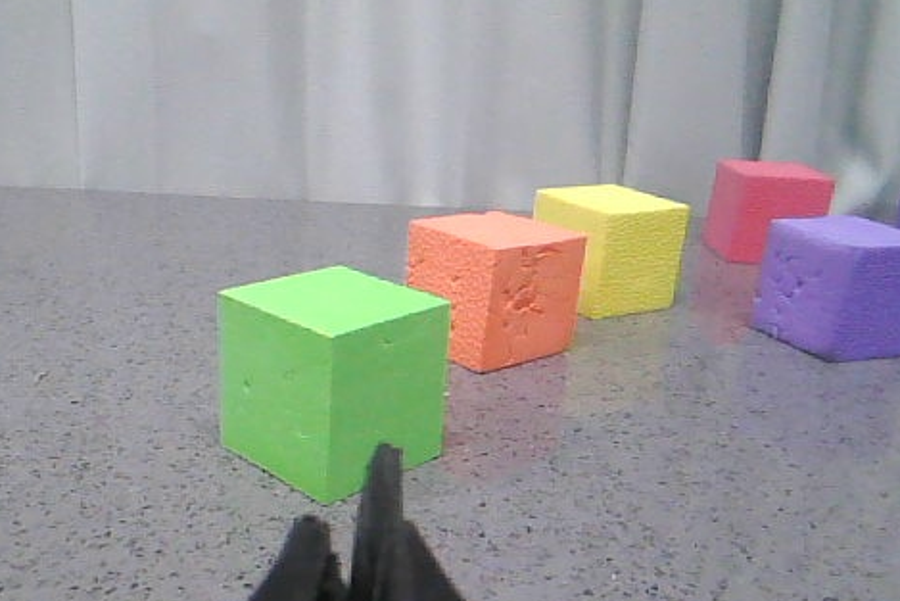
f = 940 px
1. If the orange cube at pixel <505, 269> stays put and the block at pixel <334, 352> is nudged so they separate, which way is the block at pixel <334, 352> nudged, left or right, as the camera sees it?
left
2. To wedge a folded napkin into the gap between the orange cube at pixel <505, 269> and the block at pixel <334, 352>, which side of the orange cube at pixel <505, 269> should it go against, from the camera's view: left or right?
left
